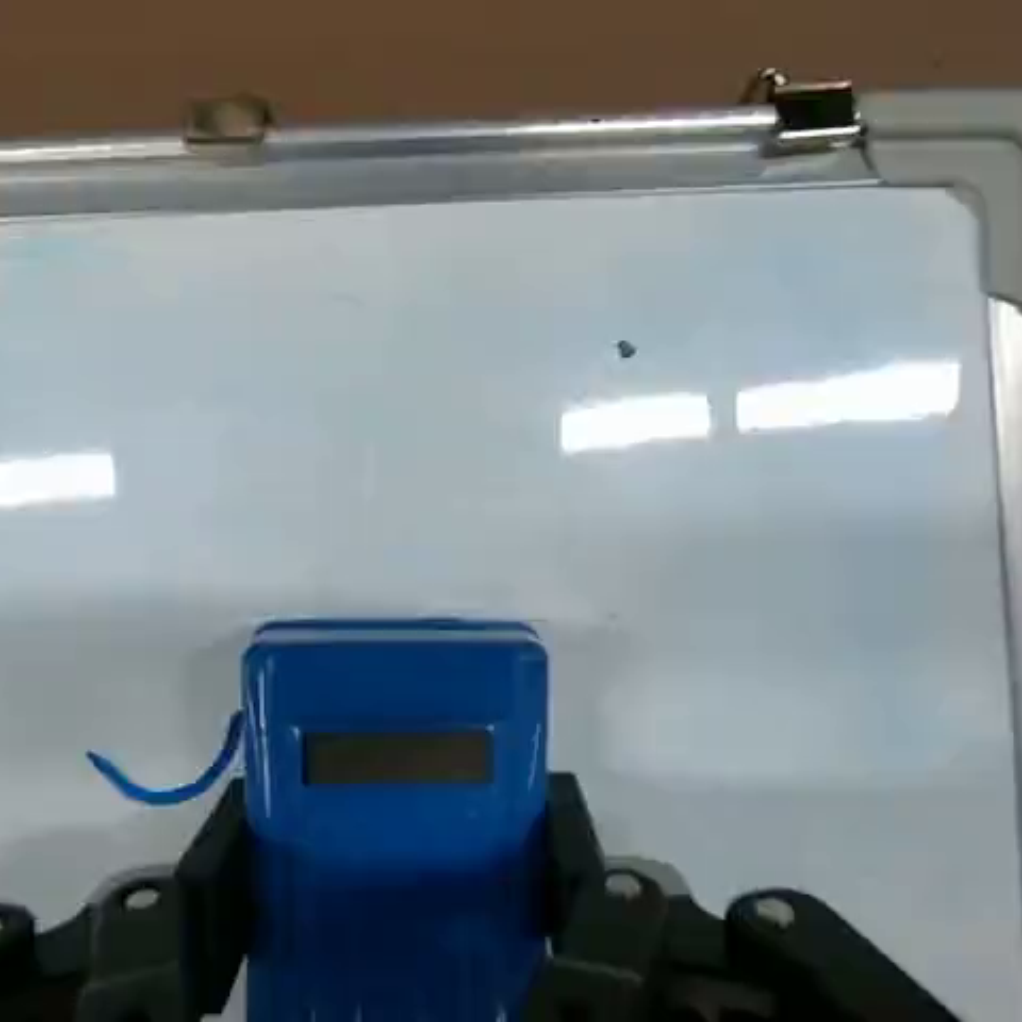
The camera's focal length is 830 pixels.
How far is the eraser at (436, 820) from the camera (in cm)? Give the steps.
Real span ≈ 4.5 cm
Endpoints: (250, 820), (541, 820)
Apparent span = 541 - 250 = 291 px
Distance from the camera = focal length · real span / apparent span = 830 · 4.5 / 291 = 12.8 cm
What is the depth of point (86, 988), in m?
0.082
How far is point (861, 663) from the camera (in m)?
0.168
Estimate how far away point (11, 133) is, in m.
0.182
